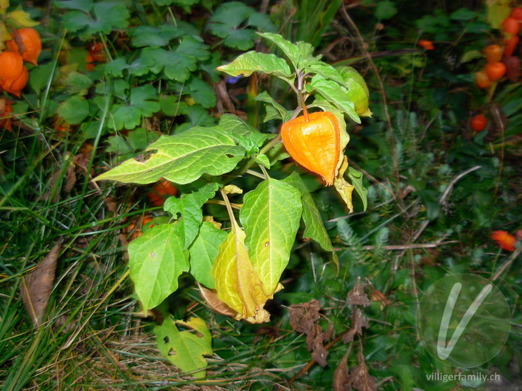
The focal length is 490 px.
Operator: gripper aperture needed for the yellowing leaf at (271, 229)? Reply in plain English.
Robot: The yellowing leaf at (271, 229) measures 0.036 m across.
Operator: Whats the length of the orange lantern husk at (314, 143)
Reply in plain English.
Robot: A ruler laid along the orange lantern husk at (314, 143) would read about 0.051 m.
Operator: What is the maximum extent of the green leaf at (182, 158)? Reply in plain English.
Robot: Based on the photo, the length of the green leaf at (182, 158) is estimated at 0.094 m.
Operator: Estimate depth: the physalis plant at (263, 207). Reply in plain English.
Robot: The physalis plant at (263, 207) sits 0.338 m from the camera.
